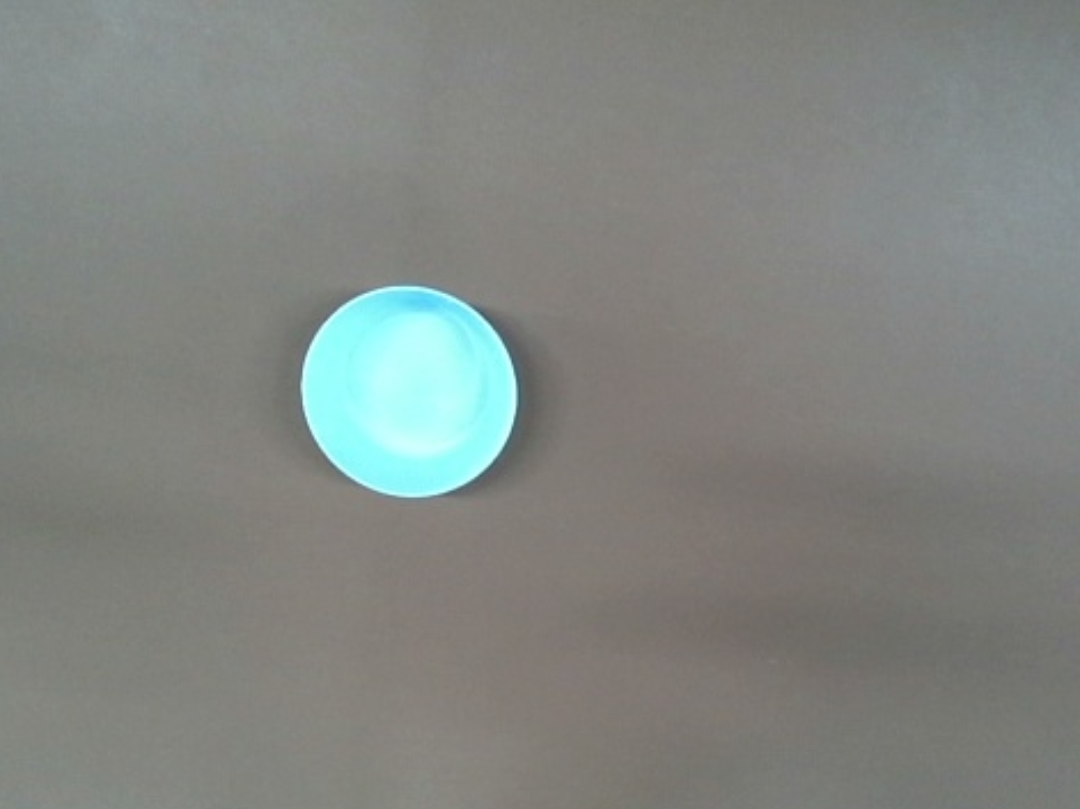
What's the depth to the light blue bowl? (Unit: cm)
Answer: 53.4 cm
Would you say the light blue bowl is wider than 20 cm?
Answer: no
